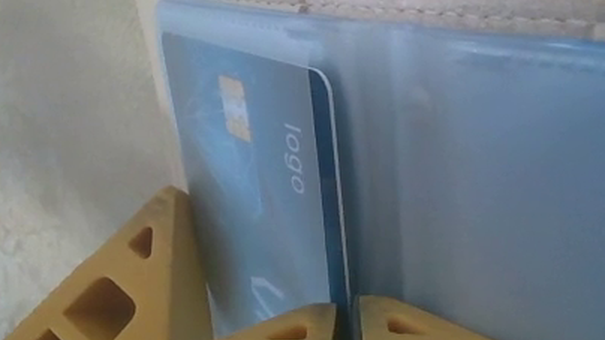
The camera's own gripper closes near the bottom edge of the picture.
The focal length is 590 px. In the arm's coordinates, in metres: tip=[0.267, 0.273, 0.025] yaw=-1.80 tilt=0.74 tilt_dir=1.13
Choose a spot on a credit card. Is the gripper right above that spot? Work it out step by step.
Credit card: pixel (267, 192)
Where the gripper would land: (386, 299)
Error right in the picture ≈ -0.023 m
Error up in the picture ≈ 0.014 m
Picture right, in the arm's axes = (cos(yaw), sin(yaw)) = (cos(-1.80), sin(-1.80)) = (-0.227, -0.974)
Picture up, in the arm's axes = (-sin(yaw), cos(yaw)) = (0.974, -0.227)
Move = error right × picture right + error up × picture up = -0.023 × (-0.227, -0.974) + 0.014 × (0.974, -0.227) = (0.019, 0.019) m
Goal = tip + move = (0.267, 0.273) + (0.019, 0.019) = (0.286, 0.292) m
Length of the move = √(0.019² + 0.019²) = 0.027 m
Lined up (within 0.02 m)? 0.027 ≥ 0.02, so no
